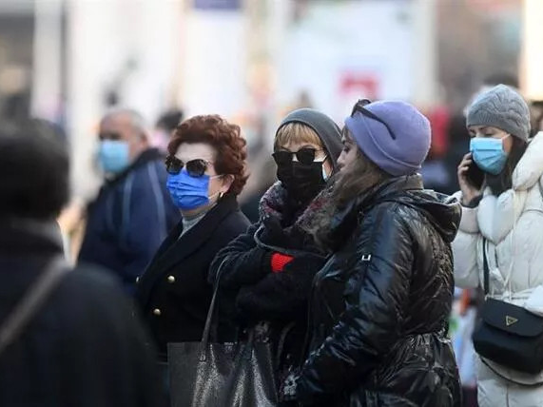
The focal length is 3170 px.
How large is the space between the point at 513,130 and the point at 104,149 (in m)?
7.44

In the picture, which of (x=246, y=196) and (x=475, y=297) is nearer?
(x=475, y=297)

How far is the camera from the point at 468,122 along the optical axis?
14095mm

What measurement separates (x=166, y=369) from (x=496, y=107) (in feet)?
6.93

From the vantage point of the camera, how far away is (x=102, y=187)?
1991 centimetres

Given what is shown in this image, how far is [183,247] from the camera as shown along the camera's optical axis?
13.3m

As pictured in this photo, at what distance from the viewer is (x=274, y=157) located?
1229 centimetres

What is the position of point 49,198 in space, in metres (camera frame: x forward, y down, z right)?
(7.87, -0.01, -0.55)

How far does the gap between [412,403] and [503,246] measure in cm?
314

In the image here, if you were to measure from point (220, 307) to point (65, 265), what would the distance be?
15.7ft

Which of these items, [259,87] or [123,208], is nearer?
[123,208]

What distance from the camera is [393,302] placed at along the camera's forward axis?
10.4 m

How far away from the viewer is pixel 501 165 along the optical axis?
1391 cm

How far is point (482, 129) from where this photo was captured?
13955mm

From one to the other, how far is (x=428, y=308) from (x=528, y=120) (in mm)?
3406

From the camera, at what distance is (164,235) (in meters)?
18.9

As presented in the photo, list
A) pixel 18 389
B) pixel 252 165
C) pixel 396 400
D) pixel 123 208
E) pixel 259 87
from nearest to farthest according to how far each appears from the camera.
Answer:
pixel 18 389 → pixel 396 400 → pixel 123 208 → pixel 252 165 → pixel 259 87

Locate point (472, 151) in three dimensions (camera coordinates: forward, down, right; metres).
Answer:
(14.05, -0.23, 0.89)

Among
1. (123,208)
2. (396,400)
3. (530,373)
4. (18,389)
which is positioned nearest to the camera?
(18,389)

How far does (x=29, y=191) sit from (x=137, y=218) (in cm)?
1093

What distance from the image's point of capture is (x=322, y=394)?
35.1ft

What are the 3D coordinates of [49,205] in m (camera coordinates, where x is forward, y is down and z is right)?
(7.88, 0.01, -0.55)

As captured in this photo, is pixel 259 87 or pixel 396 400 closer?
pixel 396 400
